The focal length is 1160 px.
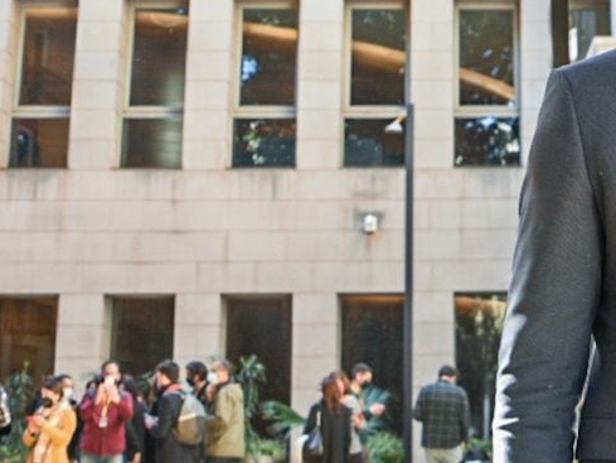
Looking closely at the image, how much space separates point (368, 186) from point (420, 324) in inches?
101

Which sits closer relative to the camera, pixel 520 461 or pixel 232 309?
pixel 520 461

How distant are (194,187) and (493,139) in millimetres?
5320

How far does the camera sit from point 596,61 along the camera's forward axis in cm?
204

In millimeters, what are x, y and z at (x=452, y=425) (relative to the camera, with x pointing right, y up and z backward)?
(1764, -2359, -14079)

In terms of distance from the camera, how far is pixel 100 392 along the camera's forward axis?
1260 centimetres

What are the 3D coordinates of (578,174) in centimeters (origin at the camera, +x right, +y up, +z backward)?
(46, 10, -192)

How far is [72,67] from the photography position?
21231mm

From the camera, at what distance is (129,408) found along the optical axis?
12.8 metres

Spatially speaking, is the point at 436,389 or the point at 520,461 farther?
the point at 436,389

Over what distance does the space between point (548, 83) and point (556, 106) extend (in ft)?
0.32

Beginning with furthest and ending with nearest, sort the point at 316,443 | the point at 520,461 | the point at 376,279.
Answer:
the point at 376,279 → the point at 316,443 → the point at 520,461

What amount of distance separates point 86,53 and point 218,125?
2.72 metres

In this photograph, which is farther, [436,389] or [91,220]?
[91,220]

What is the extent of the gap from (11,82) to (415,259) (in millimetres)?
7985

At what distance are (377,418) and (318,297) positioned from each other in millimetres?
2292

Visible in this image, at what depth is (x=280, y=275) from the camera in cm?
1997

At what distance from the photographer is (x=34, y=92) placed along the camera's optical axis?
21.5 meters

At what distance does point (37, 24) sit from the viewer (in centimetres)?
2169

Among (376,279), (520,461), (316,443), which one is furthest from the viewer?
(376,279)

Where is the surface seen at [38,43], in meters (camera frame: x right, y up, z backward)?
(-4.91, 3.44, -21.62)

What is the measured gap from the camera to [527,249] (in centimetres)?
193

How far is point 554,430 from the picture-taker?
1826 mm
